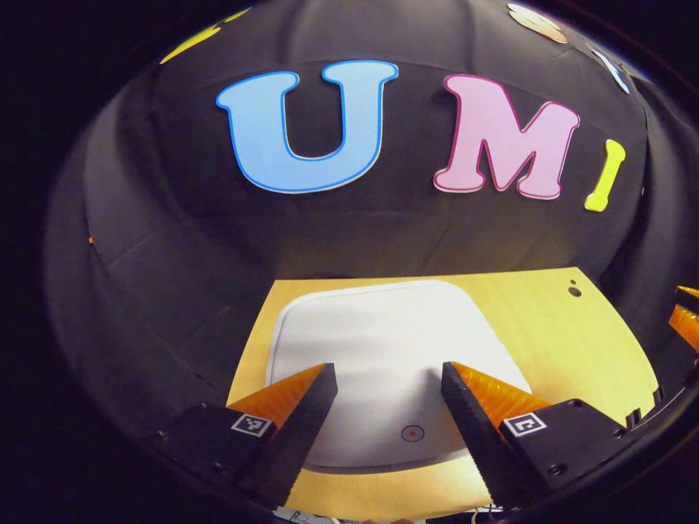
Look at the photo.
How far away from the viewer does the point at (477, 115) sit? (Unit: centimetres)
30.6 cm
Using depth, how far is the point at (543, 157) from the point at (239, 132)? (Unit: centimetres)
64.4 cm
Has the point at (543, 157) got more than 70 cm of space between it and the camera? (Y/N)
N
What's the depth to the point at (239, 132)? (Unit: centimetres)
34.9 cm
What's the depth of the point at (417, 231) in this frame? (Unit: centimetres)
52.7 cm
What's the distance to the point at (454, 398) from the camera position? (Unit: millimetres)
106 mm
